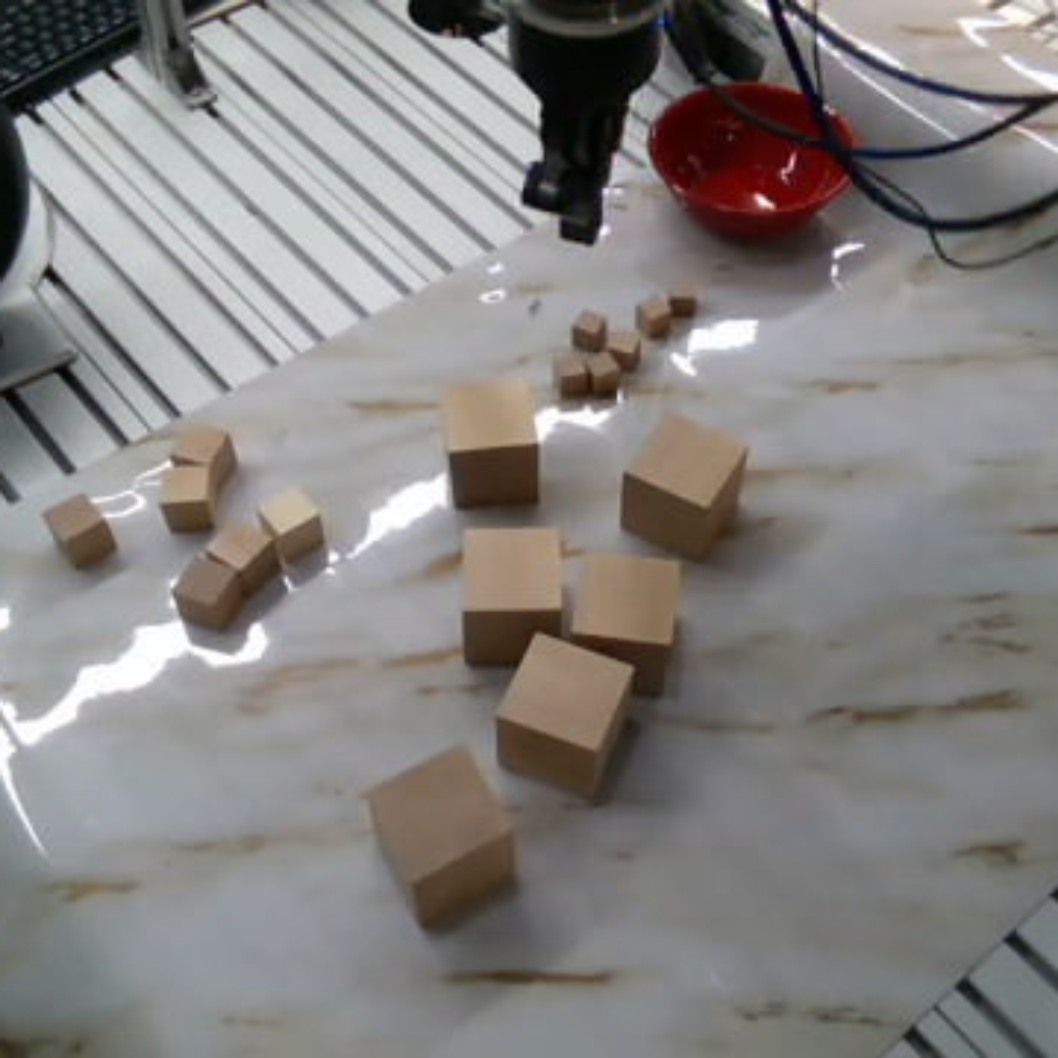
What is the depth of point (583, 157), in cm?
69.3
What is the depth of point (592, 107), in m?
0.67
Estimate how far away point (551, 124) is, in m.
0.67
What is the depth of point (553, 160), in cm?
67.1
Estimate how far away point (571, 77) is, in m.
0.64
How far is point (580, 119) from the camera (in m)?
0.66
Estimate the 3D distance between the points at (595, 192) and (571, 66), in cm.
10.0
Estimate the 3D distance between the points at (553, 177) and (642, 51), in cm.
7.3
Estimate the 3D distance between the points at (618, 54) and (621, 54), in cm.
0.1
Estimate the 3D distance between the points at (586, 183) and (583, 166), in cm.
1.9
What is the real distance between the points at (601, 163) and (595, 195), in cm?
2.6
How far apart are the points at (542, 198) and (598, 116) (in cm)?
4.9
